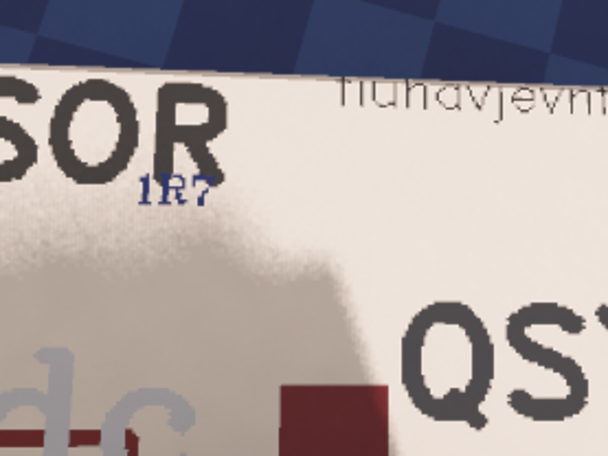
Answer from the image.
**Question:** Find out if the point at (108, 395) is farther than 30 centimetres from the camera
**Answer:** no

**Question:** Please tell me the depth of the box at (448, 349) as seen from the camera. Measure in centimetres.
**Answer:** 15 centimetres

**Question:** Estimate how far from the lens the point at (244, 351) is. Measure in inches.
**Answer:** 6 inches

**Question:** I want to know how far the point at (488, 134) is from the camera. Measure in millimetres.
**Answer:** 153 millimetres

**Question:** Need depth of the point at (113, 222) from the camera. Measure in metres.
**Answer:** 0.15 metres

